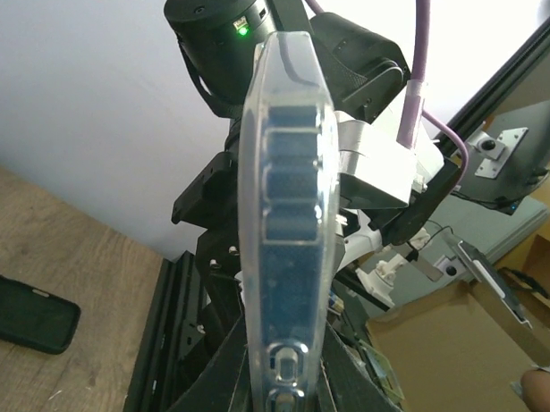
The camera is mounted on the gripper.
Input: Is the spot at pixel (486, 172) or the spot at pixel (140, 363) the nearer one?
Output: the spot at pixel (140, 363)
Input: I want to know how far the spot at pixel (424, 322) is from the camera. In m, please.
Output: ~3.448 meters
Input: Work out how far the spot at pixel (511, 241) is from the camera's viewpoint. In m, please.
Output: ~3.539 meters
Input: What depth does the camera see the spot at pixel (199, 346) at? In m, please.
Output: ~0.491 meters
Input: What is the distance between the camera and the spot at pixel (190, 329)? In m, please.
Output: ~0.575 meters
